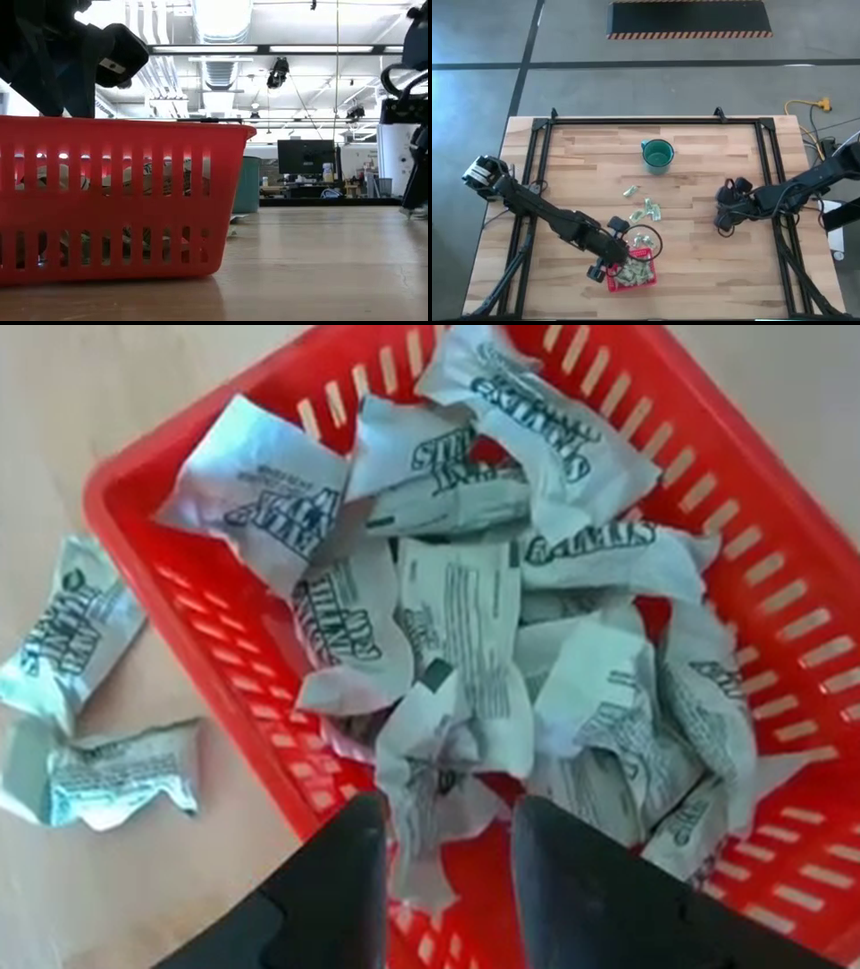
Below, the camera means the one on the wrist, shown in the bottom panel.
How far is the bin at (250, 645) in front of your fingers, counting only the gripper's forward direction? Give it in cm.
roughly 6.5 centimetres
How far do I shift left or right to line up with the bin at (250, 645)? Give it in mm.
40 millimetres to the left
